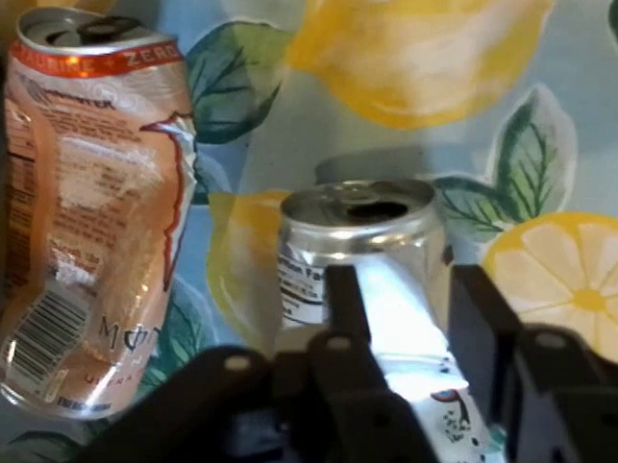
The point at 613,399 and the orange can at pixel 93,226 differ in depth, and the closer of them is the point at 613,399.
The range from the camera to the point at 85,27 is 233 millimeters.
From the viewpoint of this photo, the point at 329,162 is 269 millimeters away.
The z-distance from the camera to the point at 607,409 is 101 millimeters.
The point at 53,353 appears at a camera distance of 264 millimeters.
